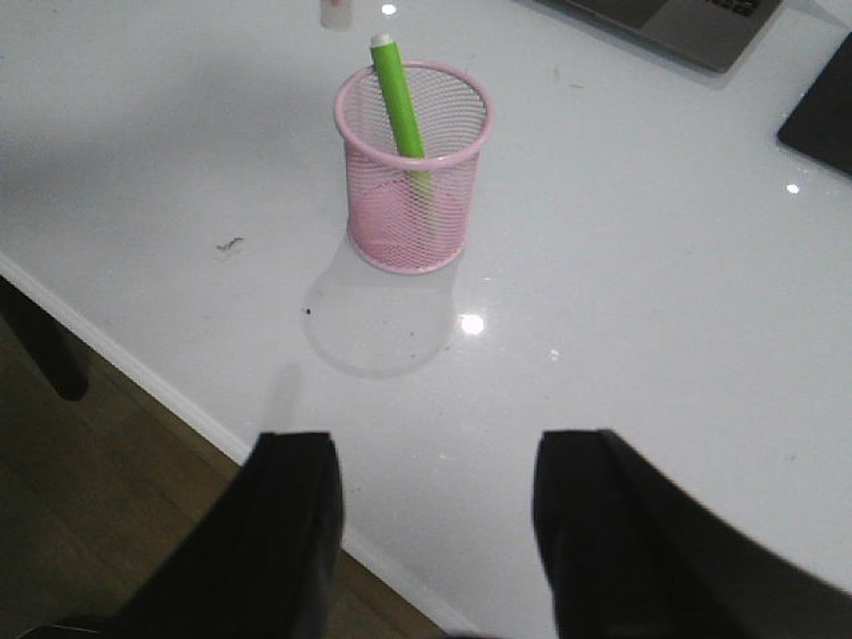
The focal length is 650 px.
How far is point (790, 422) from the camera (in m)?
0.373
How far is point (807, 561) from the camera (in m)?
0.330
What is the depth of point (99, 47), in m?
0.531
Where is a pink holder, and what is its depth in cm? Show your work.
Location: (409, 203)
Edge pixels: (346, 175), (477, 159)
Apparent size = √((477 - 346)² + (175 - 159)²) = 132 px
Physical size ≈ 7.5 cm
Depth = focal length × physical size / apparent size = 650 × 7.5 / 132 = 36.9 cm
